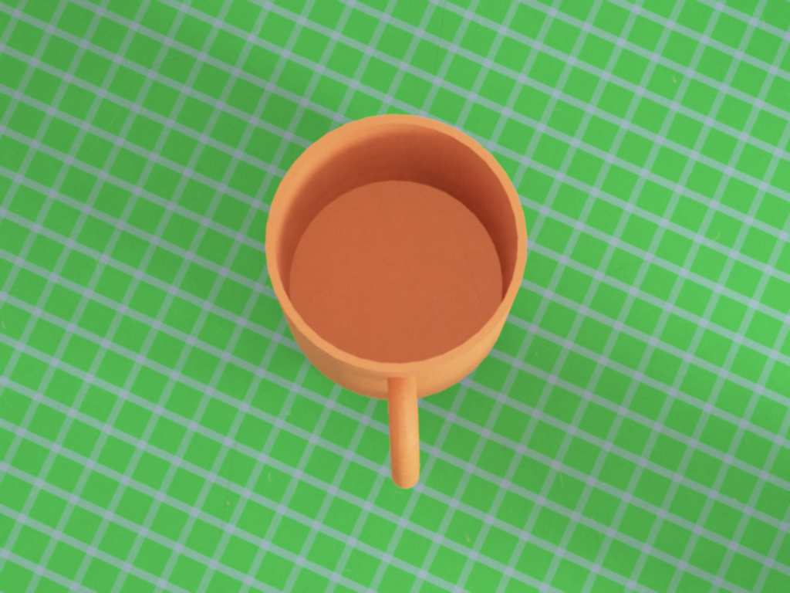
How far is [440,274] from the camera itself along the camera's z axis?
80.9 cm

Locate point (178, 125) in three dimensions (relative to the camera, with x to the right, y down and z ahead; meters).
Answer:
(-0.086, -0.068, 0.821)

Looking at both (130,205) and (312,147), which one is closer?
(312,147)

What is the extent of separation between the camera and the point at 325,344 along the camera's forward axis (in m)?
0.70

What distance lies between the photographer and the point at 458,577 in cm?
79.7

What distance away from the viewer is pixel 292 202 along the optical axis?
0.74 m

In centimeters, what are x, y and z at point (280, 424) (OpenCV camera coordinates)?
(-4.4, 4.9, 80.5)

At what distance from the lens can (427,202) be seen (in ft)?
2.67

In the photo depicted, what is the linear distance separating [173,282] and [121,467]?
0.07m

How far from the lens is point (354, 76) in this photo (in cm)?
82.4

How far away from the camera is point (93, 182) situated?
2.683 ft

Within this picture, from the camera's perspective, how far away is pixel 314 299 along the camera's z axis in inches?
31.78

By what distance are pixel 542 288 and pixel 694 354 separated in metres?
0.06

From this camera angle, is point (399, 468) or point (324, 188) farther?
point (324, 188)

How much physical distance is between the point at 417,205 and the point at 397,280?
0.101ft

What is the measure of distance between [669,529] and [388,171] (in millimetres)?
175

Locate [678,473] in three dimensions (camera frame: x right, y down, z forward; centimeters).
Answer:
(10.9, 6.8, 80.2)

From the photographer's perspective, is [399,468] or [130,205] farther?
[130,205]

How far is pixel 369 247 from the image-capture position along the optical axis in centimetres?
81.0

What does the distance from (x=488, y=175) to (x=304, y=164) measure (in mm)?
65

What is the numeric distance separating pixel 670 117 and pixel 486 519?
174 millimetres
